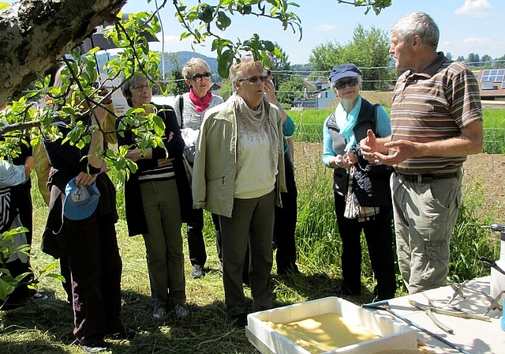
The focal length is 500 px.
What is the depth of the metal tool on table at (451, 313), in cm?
175.1
